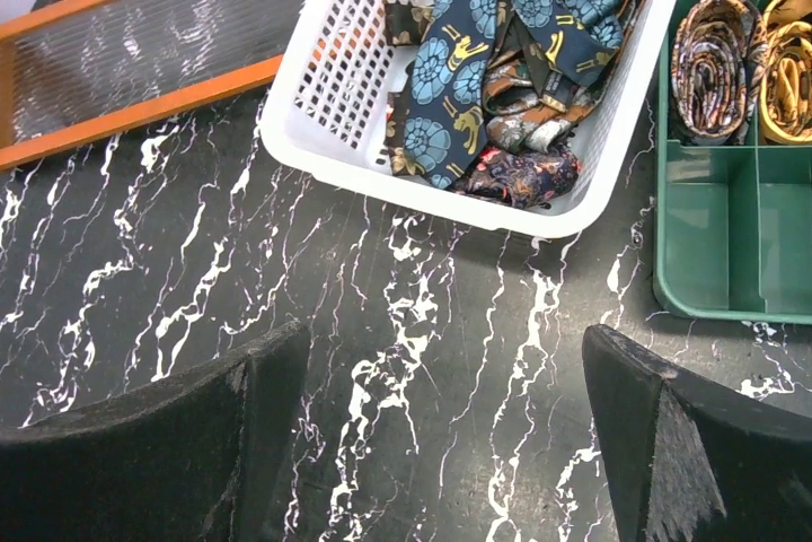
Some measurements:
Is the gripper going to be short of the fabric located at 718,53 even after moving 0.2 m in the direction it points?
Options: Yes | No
Yes

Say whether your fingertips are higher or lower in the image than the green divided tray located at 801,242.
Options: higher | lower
lower

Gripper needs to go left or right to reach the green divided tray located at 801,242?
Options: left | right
right

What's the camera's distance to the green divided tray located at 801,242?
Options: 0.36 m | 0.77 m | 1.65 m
0.36 m

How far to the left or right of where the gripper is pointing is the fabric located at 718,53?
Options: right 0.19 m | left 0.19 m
right 0.19 m

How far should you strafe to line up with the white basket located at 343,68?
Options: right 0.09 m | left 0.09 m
left 0.09 m

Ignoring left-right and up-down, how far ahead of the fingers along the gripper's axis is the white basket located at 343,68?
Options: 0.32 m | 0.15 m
0.32 m

